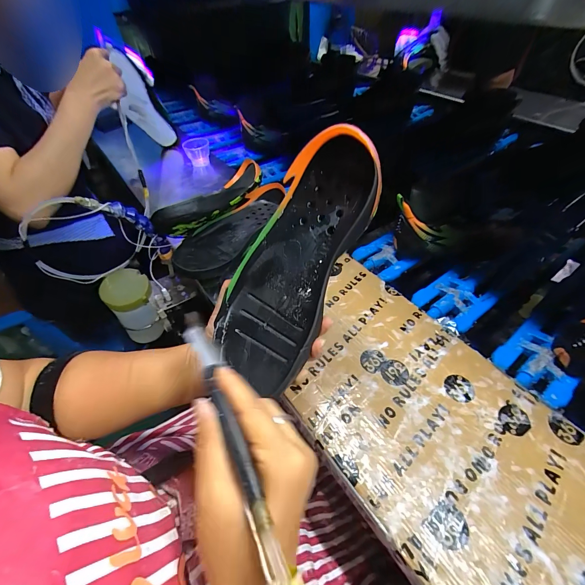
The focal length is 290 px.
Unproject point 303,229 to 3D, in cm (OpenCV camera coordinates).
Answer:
(1.1, -6.2, 28.8)

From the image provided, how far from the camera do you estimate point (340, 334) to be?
415 mm

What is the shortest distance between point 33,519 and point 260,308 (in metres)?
0.20

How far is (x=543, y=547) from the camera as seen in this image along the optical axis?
0.857ft

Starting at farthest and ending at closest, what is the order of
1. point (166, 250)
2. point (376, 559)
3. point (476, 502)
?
1. point (166, 250)
2. point (376, 559)
3. point (476, 502)

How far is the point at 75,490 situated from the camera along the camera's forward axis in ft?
0.53

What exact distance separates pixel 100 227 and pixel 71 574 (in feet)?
2.60

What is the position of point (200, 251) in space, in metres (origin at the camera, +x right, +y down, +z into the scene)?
(-0.159, -0.071, 0.508)

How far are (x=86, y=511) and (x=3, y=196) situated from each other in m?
0.54

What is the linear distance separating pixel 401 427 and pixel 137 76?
0.82 meters

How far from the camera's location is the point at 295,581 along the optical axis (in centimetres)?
12.1

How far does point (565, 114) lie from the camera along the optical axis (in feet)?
3.44

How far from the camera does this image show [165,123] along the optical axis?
736 mm

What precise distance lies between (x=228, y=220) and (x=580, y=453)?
22.81 inches

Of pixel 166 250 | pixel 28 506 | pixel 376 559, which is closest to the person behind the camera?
pixel 28 506

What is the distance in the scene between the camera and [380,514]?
0.28 metres

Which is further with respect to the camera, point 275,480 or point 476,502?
point 476,502

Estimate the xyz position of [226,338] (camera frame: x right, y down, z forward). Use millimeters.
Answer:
(-65, 46, 289)

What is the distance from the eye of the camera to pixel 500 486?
291mm

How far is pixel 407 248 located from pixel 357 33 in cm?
143.0

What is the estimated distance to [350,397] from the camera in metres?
0.35

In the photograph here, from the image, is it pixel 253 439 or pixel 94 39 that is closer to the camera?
pixel 253 439

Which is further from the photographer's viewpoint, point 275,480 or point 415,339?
point 415,339
